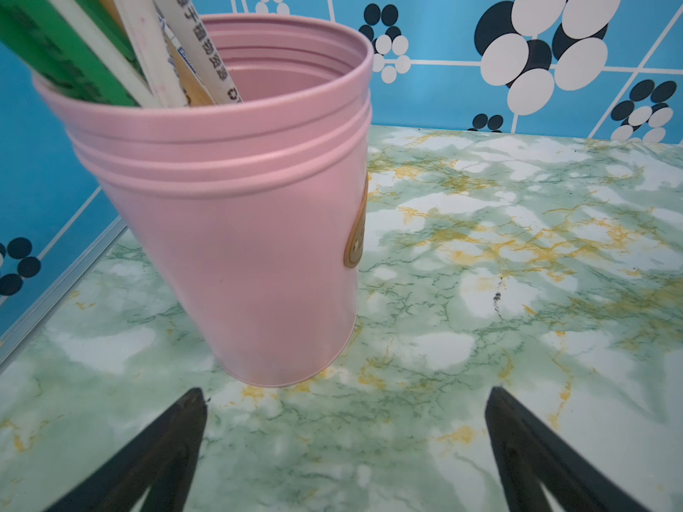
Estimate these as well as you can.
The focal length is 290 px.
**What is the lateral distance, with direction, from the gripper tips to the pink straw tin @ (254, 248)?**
Left 1.1 in

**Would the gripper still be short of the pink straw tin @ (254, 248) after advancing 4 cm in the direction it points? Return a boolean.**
False

